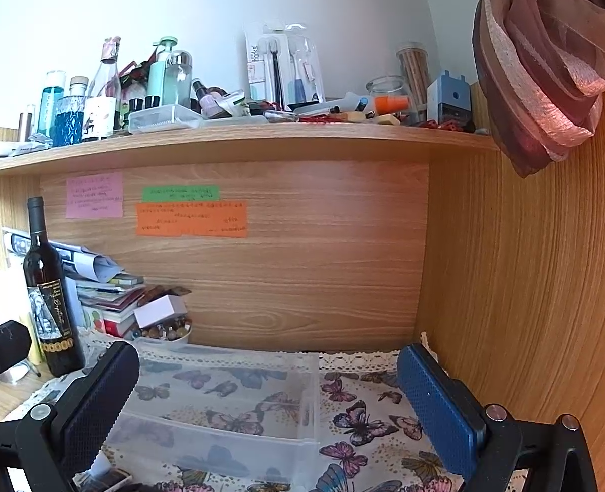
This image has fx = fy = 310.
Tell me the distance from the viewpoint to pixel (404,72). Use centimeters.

42.5 centimetres

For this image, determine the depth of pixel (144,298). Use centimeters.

45.6 centimetres

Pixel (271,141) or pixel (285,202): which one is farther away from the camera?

Pixel (285,202)

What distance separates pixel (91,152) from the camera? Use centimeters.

28.0 centimetres

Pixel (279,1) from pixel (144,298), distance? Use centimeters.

60.2 centimetres

